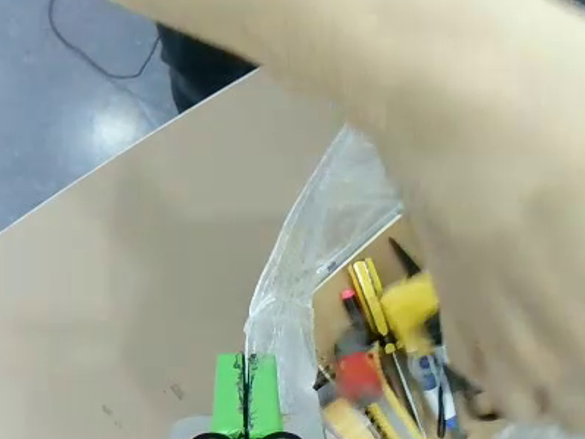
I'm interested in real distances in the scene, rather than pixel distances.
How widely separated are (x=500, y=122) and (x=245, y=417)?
0.315 feet

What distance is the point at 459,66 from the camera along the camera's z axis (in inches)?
5.01

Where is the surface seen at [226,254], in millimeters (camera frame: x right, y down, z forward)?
(-53, 28, 424)

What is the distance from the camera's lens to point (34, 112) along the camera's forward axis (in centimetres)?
126.7

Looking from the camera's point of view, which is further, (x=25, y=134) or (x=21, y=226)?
(x=25, y=134)

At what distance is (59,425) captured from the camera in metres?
0.371

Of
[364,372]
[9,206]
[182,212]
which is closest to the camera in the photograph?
[364,372]

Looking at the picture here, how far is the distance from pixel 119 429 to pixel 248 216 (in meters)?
0.201

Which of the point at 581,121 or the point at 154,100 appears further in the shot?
the point at 154,100

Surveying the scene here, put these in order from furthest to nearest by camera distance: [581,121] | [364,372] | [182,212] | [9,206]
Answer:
[9,206] > [182,212] > [364,372] > [581,121]

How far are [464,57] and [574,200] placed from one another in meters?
0.046

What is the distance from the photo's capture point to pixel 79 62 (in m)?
1.318

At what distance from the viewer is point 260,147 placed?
448 millimetres

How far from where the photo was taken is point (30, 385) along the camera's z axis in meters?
0.373

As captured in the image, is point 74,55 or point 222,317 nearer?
point 222,317

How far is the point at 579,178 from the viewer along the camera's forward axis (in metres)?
0.122

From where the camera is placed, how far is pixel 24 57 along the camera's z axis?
4.239ft

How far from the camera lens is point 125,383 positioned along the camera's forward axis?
388mm

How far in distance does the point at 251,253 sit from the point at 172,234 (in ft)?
0.216

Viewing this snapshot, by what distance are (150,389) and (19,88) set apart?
3.886 feet

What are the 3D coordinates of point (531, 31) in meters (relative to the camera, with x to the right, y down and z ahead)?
(0.061, -0.048, 0.120)

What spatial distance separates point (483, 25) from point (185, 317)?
1.108 feet

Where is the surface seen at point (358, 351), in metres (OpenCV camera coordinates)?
(0.052, 0.101, 0.400)
